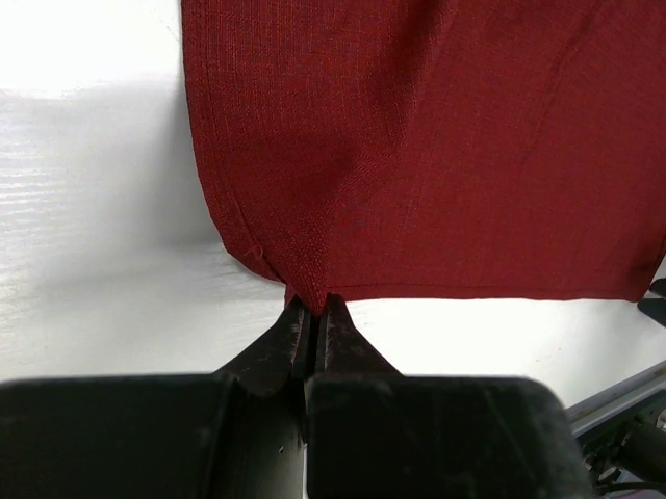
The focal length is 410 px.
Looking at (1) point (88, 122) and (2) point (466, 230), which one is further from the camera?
(2) point (466, 230)

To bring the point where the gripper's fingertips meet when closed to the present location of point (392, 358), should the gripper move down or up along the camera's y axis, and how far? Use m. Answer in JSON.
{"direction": "down", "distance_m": 0.050}

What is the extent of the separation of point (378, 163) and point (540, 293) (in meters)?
0.20

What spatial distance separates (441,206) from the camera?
0.24 m

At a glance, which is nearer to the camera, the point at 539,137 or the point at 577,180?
the point at 539,137

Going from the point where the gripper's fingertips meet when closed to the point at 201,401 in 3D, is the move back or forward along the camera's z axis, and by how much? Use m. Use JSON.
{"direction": "back", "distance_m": 0.117}

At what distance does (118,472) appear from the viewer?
2.9 cm

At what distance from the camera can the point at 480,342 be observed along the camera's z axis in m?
0.30

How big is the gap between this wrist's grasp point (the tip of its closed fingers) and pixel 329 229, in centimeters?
5.7

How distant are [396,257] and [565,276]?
0.18 meters

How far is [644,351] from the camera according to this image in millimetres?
461

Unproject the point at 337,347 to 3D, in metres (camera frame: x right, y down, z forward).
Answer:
(0.000, 0.021, 0.091)

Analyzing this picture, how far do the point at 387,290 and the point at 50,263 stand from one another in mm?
166

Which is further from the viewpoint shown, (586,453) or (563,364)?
(586,453)

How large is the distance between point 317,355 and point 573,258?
0.31 metres

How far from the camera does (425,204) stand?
0.766 ft

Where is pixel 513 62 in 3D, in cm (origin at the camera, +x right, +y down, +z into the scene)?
(10.1, -11.0, 22.9)

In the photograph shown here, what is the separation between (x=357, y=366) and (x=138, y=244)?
126 millimetres

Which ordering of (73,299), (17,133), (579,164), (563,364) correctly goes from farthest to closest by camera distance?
(563,364) → (579,164) → (73,299) → (17,133)

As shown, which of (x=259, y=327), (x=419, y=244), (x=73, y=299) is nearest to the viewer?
(x=73, y=299)

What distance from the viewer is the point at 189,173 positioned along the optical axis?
0.559 ft

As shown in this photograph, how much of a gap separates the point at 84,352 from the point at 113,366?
0.045 ft

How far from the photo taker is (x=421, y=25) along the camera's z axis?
192 mm

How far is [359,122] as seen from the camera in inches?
7.65

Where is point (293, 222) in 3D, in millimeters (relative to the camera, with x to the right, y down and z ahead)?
(-19, -14, 181)

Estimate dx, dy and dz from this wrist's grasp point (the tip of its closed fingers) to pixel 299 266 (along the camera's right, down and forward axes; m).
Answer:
(-0.009, -0.012, 0.015)

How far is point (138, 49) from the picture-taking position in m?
0.15
